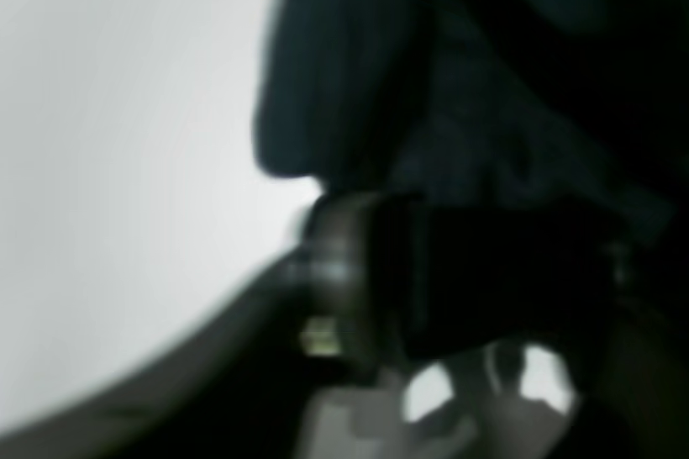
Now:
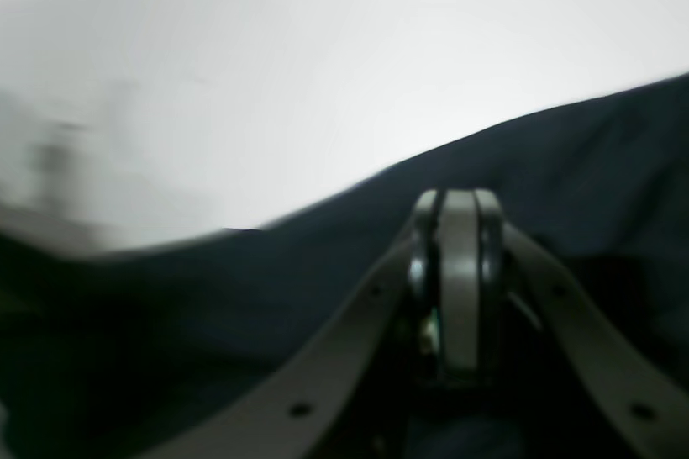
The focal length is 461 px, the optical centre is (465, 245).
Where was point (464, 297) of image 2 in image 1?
moved
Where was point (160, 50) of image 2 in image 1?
out of view
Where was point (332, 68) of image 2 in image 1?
out of view
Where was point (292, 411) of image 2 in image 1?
on the gripper
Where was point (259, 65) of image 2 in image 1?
out of view
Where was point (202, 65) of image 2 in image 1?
out of view
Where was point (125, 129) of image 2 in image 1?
out of view
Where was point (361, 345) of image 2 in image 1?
on the gripper
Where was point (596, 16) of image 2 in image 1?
out of view
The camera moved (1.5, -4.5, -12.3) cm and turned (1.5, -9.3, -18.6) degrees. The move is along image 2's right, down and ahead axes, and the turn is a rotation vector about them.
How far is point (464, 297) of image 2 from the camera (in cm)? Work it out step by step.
Match in image 1: it moved, so can't triangulate
Estimated depth: about 9.2 cm
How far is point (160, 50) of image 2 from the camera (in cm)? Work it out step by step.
Match in image 1: out of view, so can't triangulate
Estimated depth: about 26.3 cm
